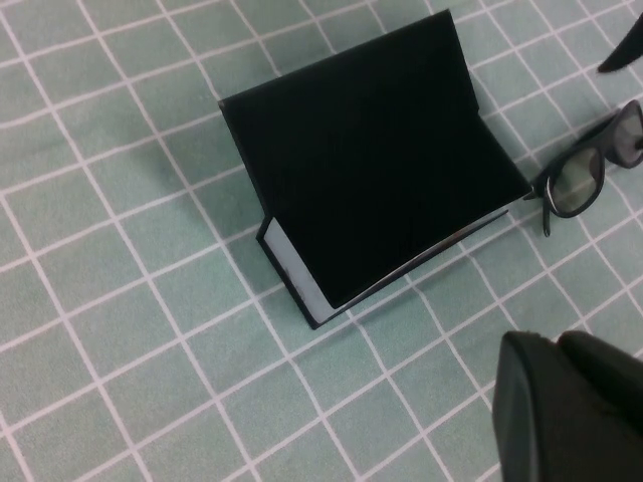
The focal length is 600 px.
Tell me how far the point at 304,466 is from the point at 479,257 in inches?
6.98

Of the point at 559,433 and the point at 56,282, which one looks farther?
the point at 56,282

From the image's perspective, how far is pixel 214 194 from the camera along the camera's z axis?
0.37 metres

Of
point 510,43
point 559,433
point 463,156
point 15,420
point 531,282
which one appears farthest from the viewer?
point 510,43

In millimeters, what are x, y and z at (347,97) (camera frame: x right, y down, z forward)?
(16, -85, 336)

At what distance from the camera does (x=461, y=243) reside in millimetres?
406

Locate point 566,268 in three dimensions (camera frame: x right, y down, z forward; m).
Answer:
(0.171, 0.012, 0.421)

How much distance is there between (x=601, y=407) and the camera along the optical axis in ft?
0.27

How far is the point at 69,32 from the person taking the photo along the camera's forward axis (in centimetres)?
38.4

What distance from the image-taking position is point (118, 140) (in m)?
0.37

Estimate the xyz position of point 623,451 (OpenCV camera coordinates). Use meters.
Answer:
(0.035, 0.023, 0.070)

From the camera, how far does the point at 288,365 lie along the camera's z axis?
1.140ft

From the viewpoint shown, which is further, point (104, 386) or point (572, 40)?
point (572, 40)

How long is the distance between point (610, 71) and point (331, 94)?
0.675 feet

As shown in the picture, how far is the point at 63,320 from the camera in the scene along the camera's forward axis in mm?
324

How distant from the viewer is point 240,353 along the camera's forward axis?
0.34 m

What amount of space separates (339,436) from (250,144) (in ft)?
0.55

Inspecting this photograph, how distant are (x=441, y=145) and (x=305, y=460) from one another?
19.8 cm

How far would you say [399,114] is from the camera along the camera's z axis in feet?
1.16

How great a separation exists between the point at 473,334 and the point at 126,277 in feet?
0.70

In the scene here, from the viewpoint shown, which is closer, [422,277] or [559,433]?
[559,433]

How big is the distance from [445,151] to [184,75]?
0.571 feet

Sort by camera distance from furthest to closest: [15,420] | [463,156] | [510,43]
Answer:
[510,43]
[463,156]
[15,420]
